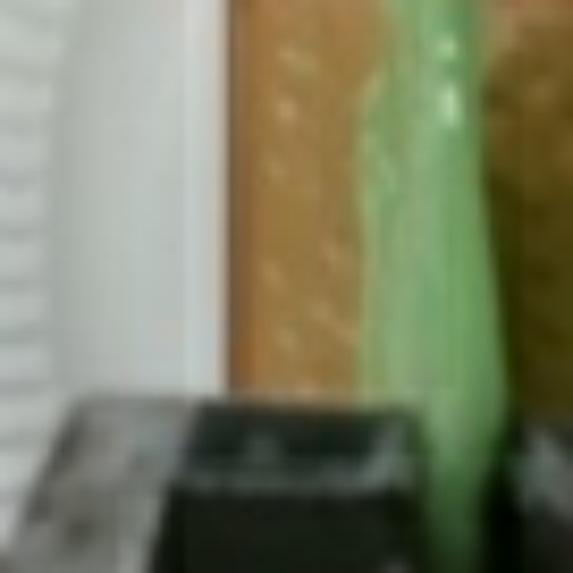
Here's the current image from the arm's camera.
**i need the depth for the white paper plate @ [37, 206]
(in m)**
0.180 metres

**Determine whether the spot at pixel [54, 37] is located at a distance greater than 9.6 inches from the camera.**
no

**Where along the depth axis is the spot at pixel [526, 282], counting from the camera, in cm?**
11.2 centimetres

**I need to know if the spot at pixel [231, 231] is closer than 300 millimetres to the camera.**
yes

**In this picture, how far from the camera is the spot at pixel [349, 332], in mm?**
133 millimetres

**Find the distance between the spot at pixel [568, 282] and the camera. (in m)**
0.110 metres

